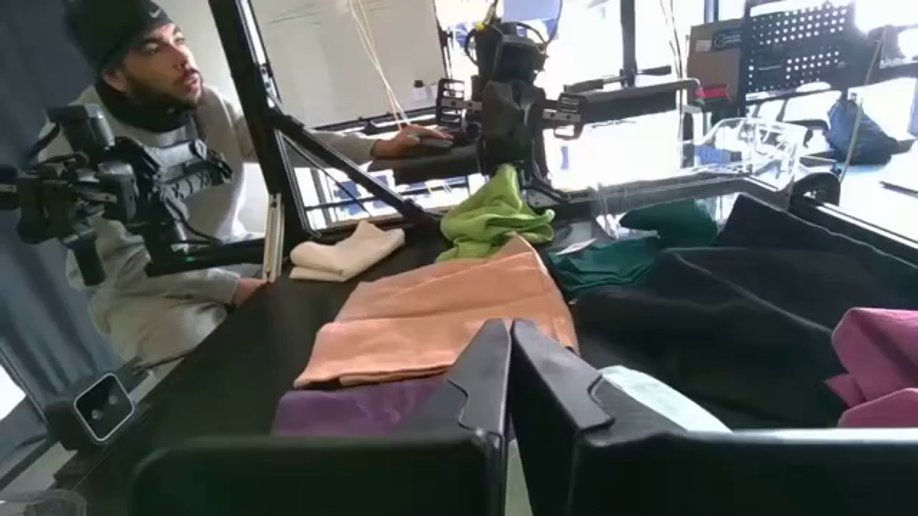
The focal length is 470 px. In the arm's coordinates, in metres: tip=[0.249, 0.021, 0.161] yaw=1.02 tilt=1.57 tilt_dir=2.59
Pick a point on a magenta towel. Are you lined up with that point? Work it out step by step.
Magenta towel: pixel (875, 337)
Going straight down, the gripper lands: below the image
Gap right in the image ≈ 0.208 m
Gap up in the image ≈ 0.139 m
Image right, in the arm's axes = (cos(yaw), sin(yaw)) = (cos(1.02), sin(1.02)) = (0.523, 0.852)
Image up, in the arm's axes = (-sin(yaw), cos(yaw)) = (-0.852, 0.523)
Move = gap right · image right + gap up · image up = 0.208 · (0.523, 0.852) + 0.139 · (-0.852, 0.523) = (-0.010, 0.250) m
Target = tip + move = (0.249, 0.021) + (-0.010, 0.250) = (0.239, 0.271) m
Distance to move = √((-0.010)² + 0.250²) = 0.250 m
Lined up (within 0.02 m)? 0.250 ≥ 0.02, so no
